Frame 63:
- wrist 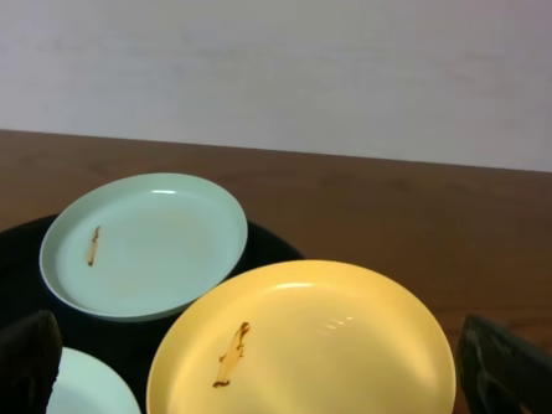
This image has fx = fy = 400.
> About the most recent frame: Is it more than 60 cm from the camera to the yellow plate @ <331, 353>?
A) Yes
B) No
B) No
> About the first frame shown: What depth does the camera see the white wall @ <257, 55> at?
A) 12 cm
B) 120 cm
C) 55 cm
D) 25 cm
C) 55 cm
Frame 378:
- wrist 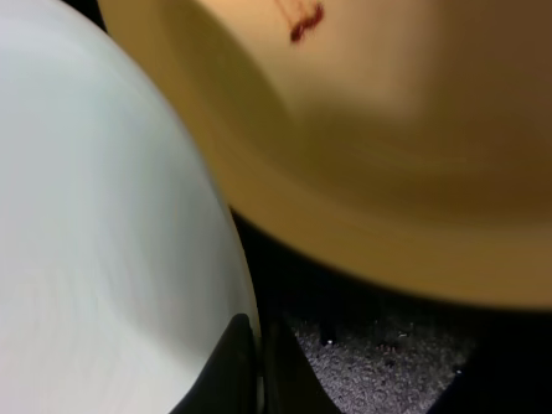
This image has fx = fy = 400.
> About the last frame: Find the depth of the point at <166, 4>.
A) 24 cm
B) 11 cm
B) 11 cm
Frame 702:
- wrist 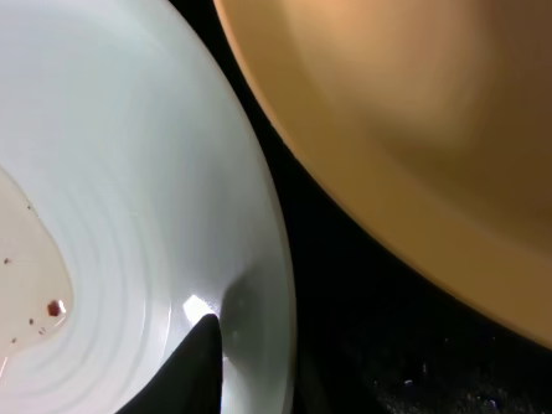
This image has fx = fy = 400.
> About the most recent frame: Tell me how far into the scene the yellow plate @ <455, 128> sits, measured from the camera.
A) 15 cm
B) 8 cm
B) 8 cm
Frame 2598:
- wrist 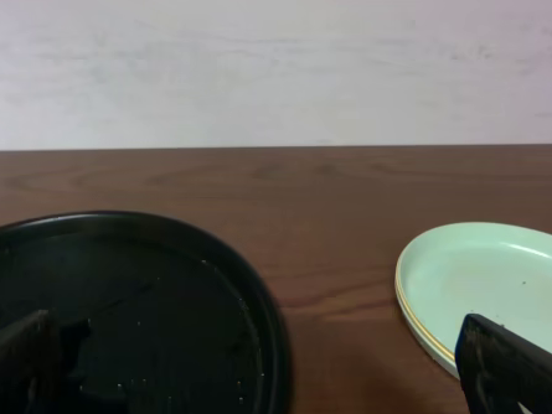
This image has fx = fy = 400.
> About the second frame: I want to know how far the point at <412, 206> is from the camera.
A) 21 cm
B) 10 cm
B) 10 cm
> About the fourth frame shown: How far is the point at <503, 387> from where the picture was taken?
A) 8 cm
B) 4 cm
A) 8 cm
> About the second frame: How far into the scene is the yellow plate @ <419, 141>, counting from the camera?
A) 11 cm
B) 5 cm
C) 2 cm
A) 11 cm
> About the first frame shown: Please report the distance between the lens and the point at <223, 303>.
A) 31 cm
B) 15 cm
A) 31 cm
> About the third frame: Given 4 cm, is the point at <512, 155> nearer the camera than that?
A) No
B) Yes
A) No
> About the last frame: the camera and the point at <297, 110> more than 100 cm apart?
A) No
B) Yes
A) No
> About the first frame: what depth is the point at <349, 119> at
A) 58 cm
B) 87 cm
A) 58 cm
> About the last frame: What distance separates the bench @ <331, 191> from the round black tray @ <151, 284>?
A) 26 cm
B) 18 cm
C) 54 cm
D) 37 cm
A) 26 cm
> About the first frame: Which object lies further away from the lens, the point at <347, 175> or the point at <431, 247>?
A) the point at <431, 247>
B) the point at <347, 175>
B) the point at <347, 175>
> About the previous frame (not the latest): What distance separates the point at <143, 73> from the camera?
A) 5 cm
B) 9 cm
B) 9 cm
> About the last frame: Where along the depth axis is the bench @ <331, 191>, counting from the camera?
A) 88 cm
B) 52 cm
B) 52 cm
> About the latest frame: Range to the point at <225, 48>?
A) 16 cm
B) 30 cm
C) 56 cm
C) 56 cm
